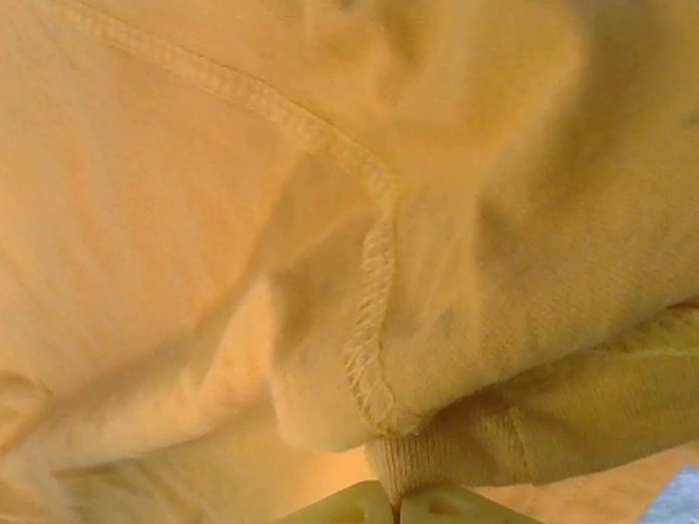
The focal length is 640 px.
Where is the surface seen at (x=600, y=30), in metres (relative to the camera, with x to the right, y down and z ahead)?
(0.034, -0.031, 0.084)

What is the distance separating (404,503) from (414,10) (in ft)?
0.247

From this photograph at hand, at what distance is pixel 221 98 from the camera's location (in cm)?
14.8

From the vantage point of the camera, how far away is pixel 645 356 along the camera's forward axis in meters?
0.092

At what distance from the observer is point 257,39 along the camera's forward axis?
129mm

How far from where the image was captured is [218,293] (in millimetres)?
185

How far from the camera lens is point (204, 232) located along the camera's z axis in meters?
0.177

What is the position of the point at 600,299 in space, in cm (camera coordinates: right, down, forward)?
(3.4, 0.5, 8.5)

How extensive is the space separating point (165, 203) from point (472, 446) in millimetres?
117

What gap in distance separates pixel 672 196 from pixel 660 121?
0.011 meters

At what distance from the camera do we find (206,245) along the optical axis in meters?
0.179

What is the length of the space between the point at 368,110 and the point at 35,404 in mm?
254

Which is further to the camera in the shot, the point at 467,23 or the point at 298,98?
the point at 298,98

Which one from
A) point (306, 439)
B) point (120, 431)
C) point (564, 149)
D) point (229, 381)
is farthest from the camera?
point (120, 431)

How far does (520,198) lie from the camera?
0.091 metres

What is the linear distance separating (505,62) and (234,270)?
0.103 m

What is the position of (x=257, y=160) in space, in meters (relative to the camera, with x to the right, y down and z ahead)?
(-0.021, -0.024, 0.152)

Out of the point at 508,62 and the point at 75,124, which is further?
the point at 75,124

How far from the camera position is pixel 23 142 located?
0.689 feet

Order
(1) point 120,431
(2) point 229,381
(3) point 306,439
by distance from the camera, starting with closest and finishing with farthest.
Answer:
(3) point 306,439
(2) point 229,381
(1) point 120,431

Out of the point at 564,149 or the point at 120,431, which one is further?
the point at 120,431

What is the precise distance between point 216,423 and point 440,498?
0.403ft

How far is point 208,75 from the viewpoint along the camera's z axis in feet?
0.480
